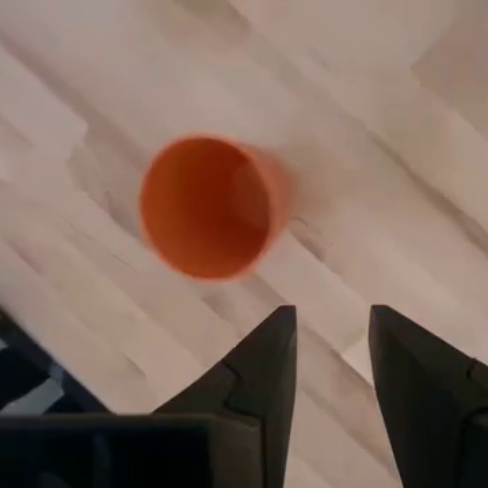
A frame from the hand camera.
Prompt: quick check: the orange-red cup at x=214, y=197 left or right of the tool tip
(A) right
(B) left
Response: B

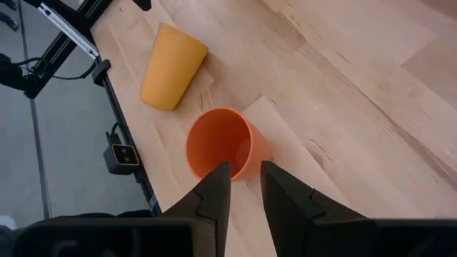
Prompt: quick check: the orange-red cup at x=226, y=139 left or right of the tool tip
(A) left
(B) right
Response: A

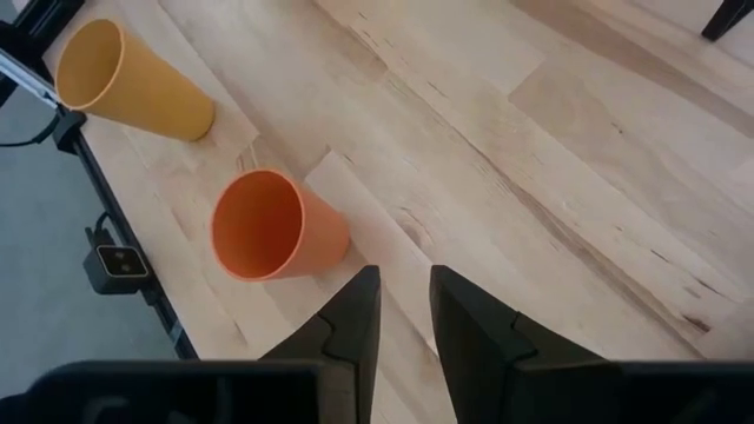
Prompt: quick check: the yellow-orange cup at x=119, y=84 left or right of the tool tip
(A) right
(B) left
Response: B

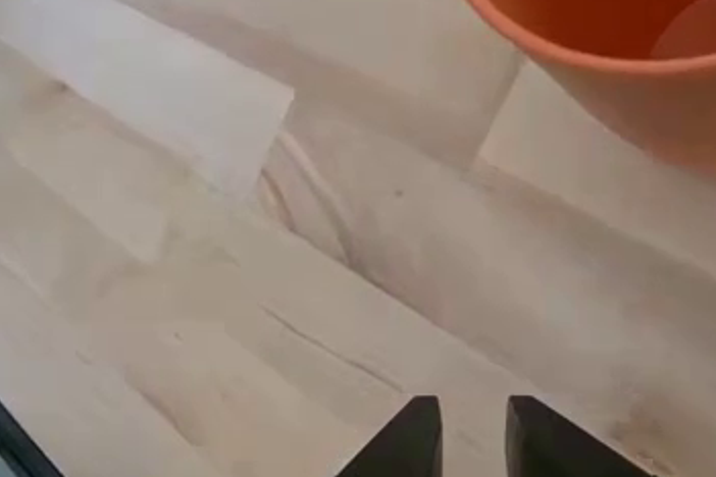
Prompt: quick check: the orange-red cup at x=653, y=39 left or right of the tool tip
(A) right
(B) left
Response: A

